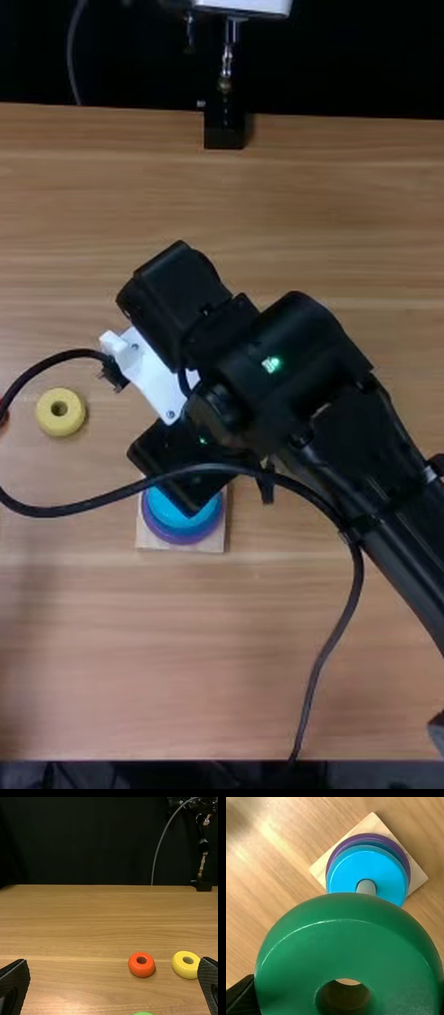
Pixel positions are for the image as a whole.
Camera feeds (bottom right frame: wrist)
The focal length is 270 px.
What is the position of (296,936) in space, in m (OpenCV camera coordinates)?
(-0.010, 0.008, 0.076)

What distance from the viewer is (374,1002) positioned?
0.08 metres

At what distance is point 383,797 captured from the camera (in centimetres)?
25.7

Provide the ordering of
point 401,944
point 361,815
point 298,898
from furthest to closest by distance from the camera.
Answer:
1. point 298,898
2. point 361,815
3. point 401,944

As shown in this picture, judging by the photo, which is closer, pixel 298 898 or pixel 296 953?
pixel 296 953

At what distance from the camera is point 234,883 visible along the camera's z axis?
301 mm

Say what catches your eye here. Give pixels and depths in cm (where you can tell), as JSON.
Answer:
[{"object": "pale upright peg", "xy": [366, 887], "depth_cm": 19.1}, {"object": "flat light blue ring", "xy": [352, 865]}, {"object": "wider purple ring", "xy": [367, 836]}]

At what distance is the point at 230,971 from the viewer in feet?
1.10

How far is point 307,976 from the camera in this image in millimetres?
80

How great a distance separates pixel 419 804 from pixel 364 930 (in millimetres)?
222

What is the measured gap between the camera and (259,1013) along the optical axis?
0.09 m

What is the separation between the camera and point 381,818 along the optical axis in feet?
0.86

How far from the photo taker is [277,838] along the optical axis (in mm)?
281

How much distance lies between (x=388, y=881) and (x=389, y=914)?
0.13 m

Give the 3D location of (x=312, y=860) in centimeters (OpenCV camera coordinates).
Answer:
(-2.3, -4.8, 28.3)

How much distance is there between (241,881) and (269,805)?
0.09 m

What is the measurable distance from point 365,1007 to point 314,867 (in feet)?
0.64

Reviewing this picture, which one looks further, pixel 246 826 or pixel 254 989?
pixel 246 826
